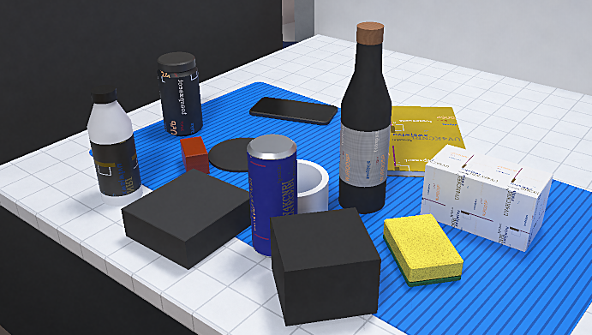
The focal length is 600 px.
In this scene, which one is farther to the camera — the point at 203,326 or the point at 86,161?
the point at 86,161

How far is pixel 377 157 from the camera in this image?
0.72 meters

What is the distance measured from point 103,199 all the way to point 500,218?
496mm

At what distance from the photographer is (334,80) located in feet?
3.79

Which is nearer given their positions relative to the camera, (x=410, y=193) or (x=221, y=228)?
(x=221, y=228)

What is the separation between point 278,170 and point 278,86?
53.1 centimetres

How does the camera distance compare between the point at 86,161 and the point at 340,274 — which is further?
the point at 86,161

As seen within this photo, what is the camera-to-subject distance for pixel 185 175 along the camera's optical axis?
0.77 m

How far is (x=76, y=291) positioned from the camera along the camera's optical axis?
1.23m

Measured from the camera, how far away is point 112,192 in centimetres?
77.2

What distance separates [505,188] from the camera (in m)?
0.67

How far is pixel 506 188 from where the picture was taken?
665 millimetres

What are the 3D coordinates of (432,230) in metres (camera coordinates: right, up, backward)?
(0.153, -0.070, -0.679)

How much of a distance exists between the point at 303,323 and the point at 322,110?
48.6 cm

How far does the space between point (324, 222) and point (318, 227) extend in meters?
0.01

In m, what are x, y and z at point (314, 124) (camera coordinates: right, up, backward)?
(0.031, 0.070, -0.981)

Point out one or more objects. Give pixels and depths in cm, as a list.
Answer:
- block (194,154): 82.7 cm
- bottle (365,127): 69.6 cm
- jar (180,93): 90.8 cm
- box (324,266): 56.0 cm

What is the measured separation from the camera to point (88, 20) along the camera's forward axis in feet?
3.49
